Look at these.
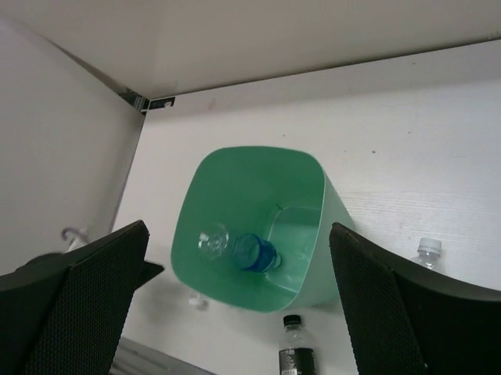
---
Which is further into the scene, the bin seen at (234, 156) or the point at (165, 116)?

The point at (165, 116)

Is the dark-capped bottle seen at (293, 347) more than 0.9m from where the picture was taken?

No

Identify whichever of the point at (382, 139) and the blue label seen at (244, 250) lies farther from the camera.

The point at (382, 139)

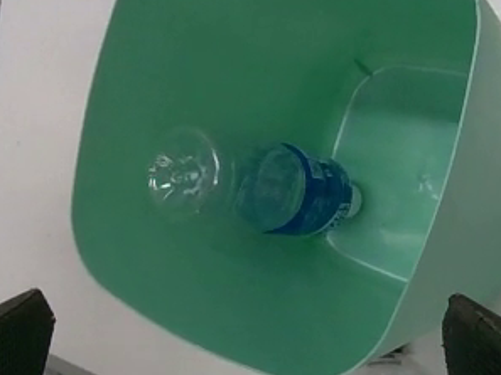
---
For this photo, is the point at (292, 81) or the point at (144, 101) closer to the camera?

The point at (144, 101)

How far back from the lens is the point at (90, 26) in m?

Approx. 0.758m

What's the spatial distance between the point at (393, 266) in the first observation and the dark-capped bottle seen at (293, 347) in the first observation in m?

Approx. 0.484m

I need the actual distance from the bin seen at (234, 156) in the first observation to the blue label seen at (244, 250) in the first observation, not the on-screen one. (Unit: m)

Approx. 0.156m

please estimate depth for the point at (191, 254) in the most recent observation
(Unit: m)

Approx. 0.405m

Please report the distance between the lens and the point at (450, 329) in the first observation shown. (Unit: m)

Approx. 0.060m

